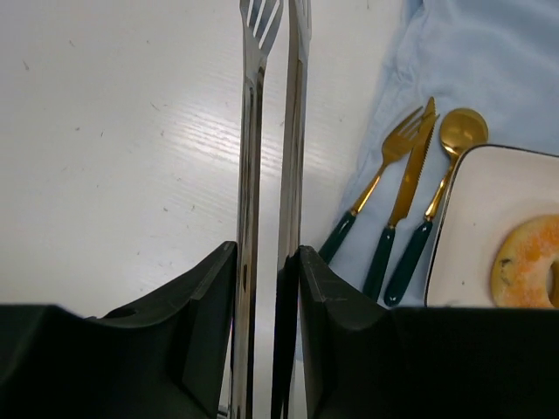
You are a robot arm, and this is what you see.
Q1. In three-dimensional space, how far apart are the spoon near column 463, row 131 and the knife near column 418, row 157?
A. 2 cm B. 4 cm C. 7 cm D. 3 cm
A1. B.

Q2. Based on this photo, what's the distance between the spot at pixel column 362, row 229 and the fork near column 397, row 148?
A. 2 cm B. 7 cm C. 3 cm
A2. B.

Q3. From the camera, how far is the fork near column 397, row 148?
A. 87 cm B. 50 cm C. 29 cm
A3. C.

Q4. From where this photo was taken, how far away is the spoon near column 463, row 131?
A. 20 cm B. 29 cm
A4. B.

Q5. Estimate depth: the knife near column 418, row 157.
A. 29 cm B. 16 cm
A5. A.

